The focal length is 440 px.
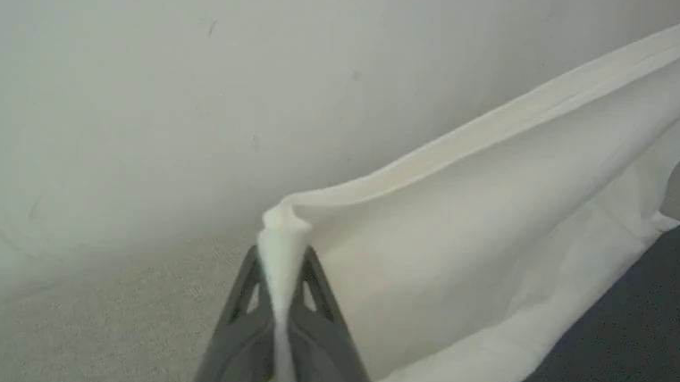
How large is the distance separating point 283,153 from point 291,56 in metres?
0.111

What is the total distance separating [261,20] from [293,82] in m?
0.074

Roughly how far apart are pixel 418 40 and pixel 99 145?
347 millimetres

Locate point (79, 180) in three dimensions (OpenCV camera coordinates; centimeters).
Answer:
(-24.9, -1.0, 39.5)

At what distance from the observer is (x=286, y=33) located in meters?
0.412

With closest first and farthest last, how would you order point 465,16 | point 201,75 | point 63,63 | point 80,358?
point 80,358, point 63,63, point 201,75, point 465,16

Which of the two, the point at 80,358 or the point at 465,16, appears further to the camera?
the point at 465,16

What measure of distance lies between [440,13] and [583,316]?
337 mm

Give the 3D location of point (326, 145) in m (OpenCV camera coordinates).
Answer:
(-0.017, -0.054, 0.515)

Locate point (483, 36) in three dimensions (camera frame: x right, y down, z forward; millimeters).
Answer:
(168, -183, 532)

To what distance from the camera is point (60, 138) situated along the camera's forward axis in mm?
364

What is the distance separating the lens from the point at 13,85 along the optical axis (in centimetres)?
32.3

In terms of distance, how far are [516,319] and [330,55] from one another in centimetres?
29.9

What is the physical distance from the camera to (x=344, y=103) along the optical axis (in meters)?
0.494

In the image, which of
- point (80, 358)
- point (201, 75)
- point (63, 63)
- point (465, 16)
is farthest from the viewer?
point (465, 16)

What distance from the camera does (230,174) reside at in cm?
47.3

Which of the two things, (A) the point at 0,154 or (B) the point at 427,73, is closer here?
(A) the point at 0,154

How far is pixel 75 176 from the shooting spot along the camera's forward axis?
0.391 metres

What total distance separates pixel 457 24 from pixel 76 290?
461 millimetres

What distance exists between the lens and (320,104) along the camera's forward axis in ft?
1.568

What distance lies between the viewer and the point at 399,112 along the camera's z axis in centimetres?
54.1

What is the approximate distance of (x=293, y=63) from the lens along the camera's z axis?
0.434 meters

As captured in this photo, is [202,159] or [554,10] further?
[554,10]
